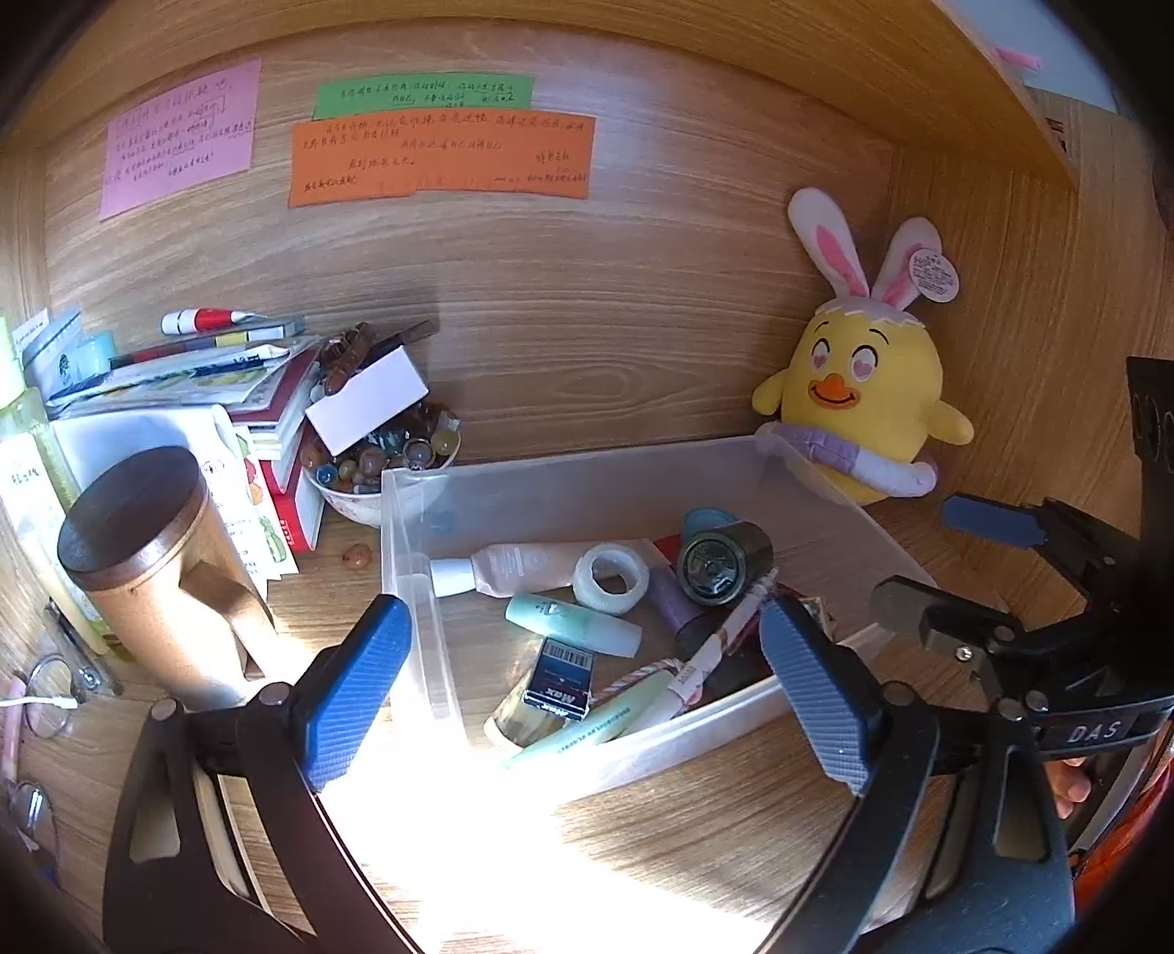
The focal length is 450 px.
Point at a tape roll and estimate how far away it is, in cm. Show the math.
Pixel: (617, 558)
Endpoints: (601, 611), (620, 544)
Size in pixels = √((620 − 601)² + (611 − 544)²) = 70 px
Physical size ≈ 3.8 cm
Depth = focal length × physical size / size in pixels = 450 × 3.8 / 70 = 24.4 cm
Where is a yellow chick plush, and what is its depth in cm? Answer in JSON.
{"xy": [858, 395], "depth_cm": 29.9}
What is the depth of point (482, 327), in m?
0.311
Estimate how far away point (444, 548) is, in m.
0.251
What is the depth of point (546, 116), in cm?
23.2
